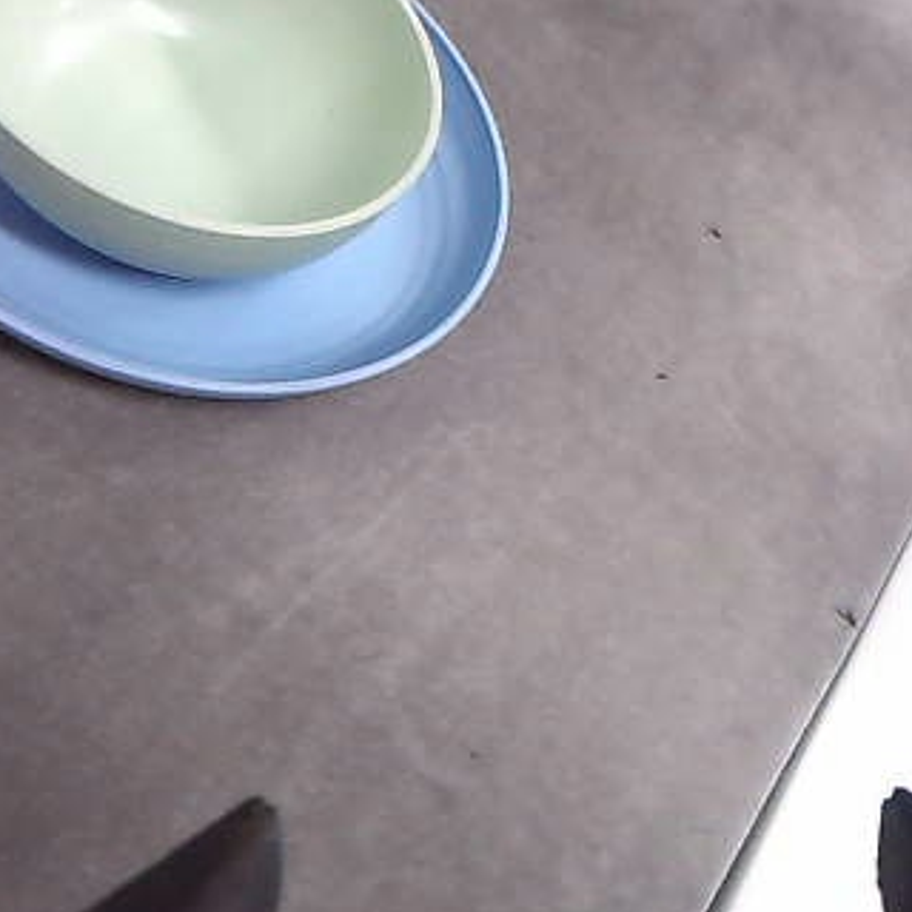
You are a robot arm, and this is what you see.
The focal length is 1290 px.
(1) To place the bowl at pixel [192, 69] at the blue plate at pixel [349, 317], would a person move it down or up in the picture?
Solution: Down.
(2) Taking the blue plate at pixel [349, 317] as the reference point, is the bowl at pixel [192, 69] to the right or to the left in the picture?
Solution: Left.
